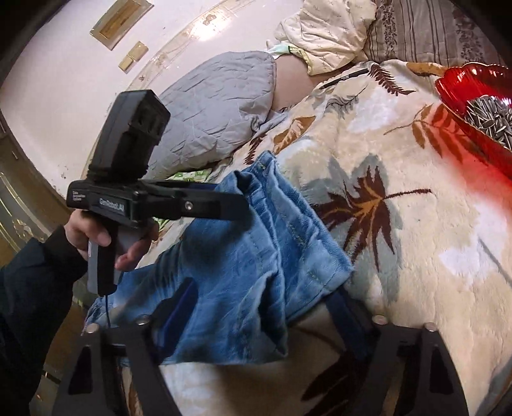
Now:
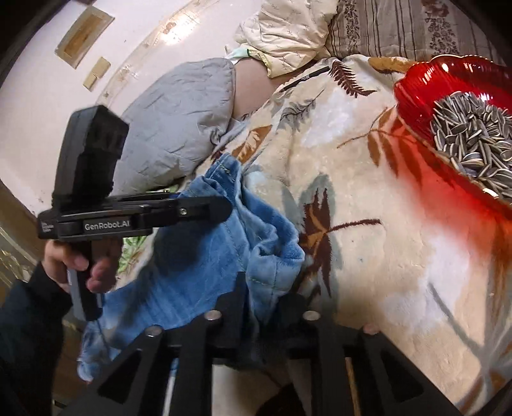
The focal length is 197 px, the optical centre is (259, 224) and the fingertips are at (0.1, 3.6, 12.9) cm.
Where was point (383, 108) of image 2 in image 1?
[423, 105]
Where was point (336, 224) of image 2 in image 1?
[391, 193]
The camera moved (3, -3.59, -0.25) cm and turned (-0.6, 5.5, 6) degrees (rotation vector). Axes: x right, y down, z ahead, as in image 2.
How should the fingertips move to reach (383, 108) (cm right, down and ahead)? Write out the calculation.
Match in image 1: (423, 105)
Lens distortion: too large to triangulate
Estimated depth ~ 16.0 cm
Right of the camera ~ 14.1 cm
Down from the camera ~ -13.1 cm
From the fingertips = (right, down, depth) - fingertips = (14.1, -13.1, 16.0) - (0.1, 3.6, 12.9) = (14.0, -16.7, 3.1) cm
Between the fingers? no
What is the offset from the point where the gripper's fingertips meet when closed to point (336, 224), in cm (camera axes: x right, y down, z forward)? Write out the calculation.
Match in image 1: (391, 193)
Lens distortion: too large to triangulate
Estimated depth ~ 13.7 cm
Right of the camera ~ 5.7 cm
Down from the camera ~ 0.0 cm
From the fingertips = (right, down, depth) - fingertips = (5.7, 0.0, 13.7) - (0.1, 3.6, 12.9) = (5.6, -3.6, 0.8) cm
Between the fingers? no
